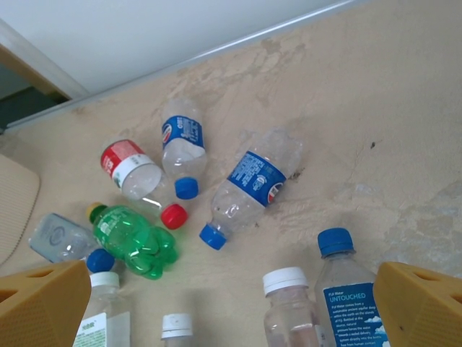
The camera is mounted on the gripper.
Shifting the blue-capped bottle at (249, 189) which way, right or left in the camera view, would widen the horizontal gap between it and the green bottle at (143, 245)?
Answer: Right.
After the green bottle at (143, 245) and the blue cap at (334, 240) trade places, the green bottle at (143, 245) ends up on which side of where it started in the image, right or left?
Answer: Right.
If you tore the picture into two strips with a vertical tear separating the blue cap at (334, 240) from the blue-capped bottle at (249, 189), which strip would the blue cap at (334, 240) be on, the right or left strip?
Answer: Right.
